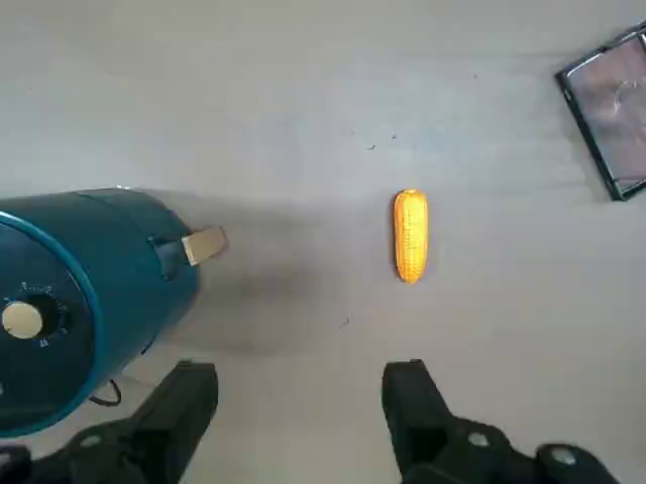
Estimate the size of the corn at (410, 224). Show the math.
Physical size ≈ 13.5 cm
Edge pixels: (410, 190), (410, 282)
Size in the image = 282 − 190 = 92 px
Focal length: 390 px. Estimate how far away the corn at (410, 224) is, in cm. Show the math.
Distance from the camera = focal length × physical size ÷ size in the image = 390 × 13.5 ÷ 92 = 57.2 cm
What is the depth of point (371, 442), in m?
0.64
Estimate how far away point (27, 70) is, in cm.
54.0
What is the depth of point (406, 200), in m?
0.54
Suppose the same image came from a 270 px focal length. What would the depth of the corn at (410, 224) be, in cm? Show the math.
Distance from the camera = focal length × physical size ÷ size in the image = 270 × 13.5 ÷ 92 = 39.6 cm
